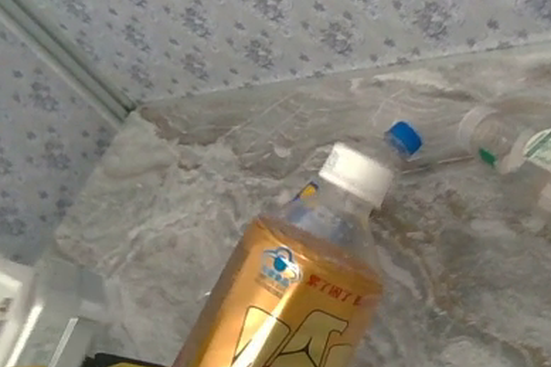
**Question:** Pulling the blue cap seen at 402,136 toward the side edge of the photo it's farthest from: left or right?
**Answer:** left

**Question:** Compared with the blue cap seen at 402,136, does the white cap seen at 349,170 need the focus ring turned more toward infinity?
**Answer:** no

